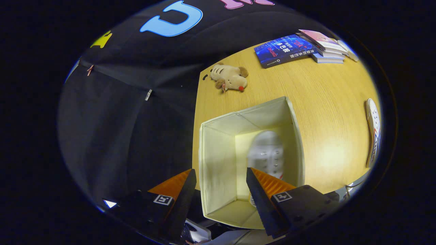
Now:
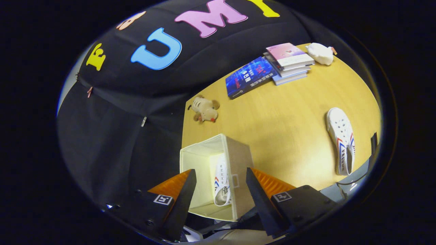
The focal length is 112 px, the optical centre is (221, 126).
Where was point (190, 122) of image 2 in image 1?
[207, 93]
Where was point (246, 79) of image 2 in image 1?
[283, 50]
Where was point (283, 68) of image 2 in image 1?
[324, 49]
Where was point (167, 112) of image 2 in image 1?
[176, 84]
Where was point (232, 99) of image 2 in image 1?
[265, 68]
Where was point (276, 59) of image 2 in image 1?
[314, 39]
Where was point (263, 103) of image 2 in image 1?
[305, 77]
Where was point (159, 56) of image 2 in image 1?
[174, 23]
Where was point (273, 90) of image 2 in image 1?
[315, 66]
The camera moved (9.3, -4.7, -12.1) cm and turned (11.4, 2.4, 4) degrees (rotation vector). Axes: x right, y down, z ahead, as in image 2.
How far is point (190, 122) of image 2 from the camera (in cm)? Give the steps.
In image 1: (207, 93)
Lens distortion: too large to triangulate
Estimated depth ≈ 72.9 cm
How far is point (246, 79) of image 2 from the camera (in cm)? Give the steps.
In image 1: (283, 50)
Lens distortion: too large to triangulate
Estimated depth ≈ 47.5 cm
